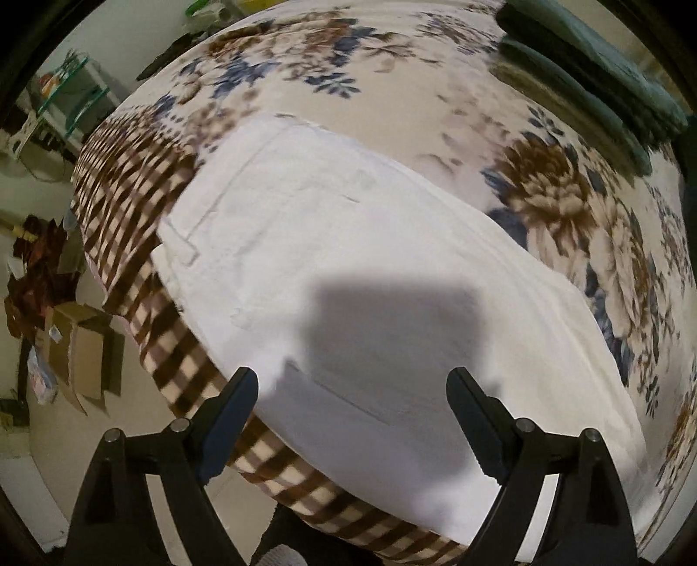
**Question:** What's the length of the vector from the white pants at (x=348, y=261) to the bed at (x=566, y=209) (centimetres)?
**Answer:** Approximately 24.8 cm.

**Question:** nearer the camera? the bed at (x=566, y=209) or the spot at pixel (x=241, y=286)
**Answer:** The spot at pixel (x=241, y=286) is the nearer one.

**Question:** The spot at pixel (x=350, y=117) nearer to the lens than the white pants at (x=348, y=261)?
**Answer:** no

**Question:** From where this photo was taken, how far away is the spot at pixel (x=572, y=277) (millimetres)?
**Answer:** About 192 mm.

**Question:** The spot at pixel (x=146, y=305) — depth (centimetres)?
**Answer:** 19.2 cm or so.

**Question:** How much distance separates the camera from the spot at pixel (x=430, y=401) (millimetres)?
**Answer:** About 161 mm.

